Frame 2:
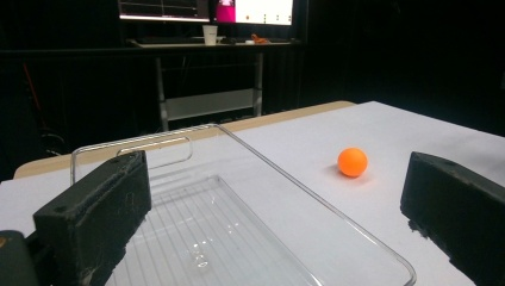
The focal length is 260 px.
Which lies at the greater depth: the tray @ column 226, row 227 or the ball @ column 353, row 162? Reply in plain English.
Measured from the camera, the farther of the tray @ column 226, row 227 and the ball @ column 353, row 162 is the ball.
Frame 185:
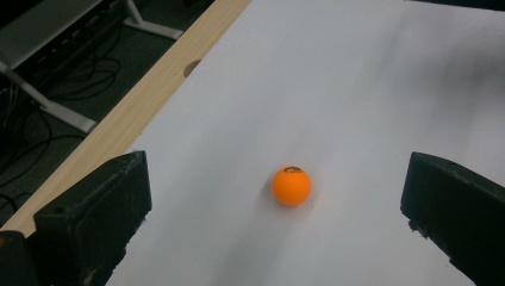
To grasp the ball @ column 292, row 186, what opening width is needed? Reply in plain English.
The span of the ball @ column 292, row 186 from edge to edge is 0.040 m.
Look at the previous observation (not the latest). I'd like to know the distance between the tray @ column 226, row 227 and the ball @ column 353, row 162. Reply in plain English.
The vector from the tray @ column 226, row 227 to the ball @ column 353, row 162 has a length of 0.194 m.
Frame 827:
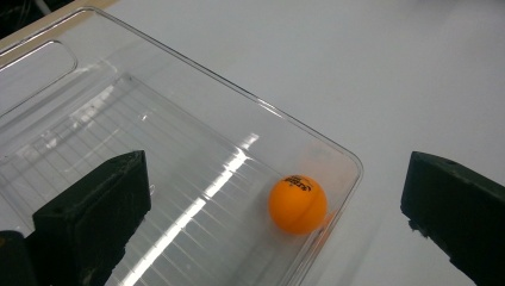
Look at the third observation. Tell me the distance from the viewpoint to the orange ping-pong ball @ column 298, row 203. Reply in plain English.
The distance from the camera to the orange ping-pong ball @ column 298, row 203 comes out to 0.165 m.
